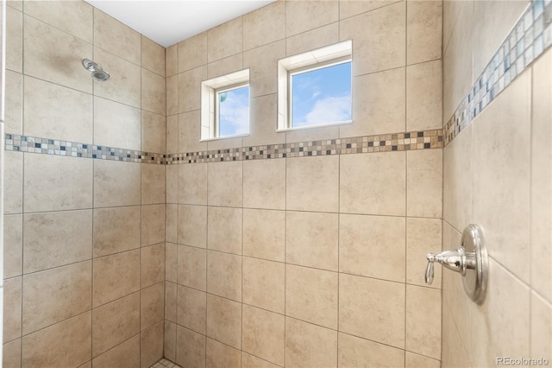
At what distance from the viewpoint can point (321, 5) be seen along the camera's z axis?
1490 mm

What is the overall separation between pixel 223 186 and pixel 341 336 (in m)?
1.22

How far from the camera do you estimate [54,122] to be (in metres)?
1.50

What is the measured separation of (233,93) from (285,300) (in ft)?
5.32

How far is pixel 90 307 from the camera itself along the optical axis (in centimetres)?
166

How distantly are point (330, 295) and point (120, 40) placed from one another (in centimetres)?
231

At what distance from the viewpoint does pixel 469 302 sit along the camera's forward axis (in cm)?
73

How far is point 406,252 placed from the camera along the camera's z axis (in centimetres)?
127

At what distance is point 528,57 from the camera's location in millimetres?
413

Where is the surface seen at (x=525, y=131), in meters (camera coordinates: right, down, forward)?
(0.44, -0.09, 0.43)

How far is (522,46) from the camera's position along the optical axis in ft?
1.42

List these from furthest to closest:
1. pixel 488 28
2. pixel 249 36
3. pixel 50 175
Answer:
1. pixel 249 36
2. pixel 50 175
3. pixel 488 28

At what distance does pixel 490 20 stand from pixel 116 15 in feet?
7.20

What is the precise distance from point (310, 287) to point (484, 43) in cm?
136

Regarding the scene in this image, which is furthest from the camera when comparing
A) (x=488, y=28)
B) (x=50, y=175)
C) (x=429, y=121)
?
(x=50, y=175)

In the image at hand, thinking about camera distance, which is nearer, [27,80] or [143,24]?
[27,80]

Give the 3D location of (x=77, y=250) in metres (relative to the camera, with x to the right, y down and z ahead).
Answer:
(-1.29, 0.43, 1.59)

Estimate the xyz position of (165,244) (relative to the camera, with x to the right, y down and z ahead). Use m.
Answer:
(-0.96, 0.53, 2.14)

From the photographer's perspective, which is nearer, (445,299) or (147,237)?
(445,299)

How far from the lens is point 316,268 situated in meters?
1.49

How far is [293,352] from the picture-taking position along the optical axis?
61.1 inches

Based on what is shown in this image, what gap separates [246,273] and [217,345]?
62 centimetres

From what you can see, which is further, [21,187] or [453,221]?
[21,187]
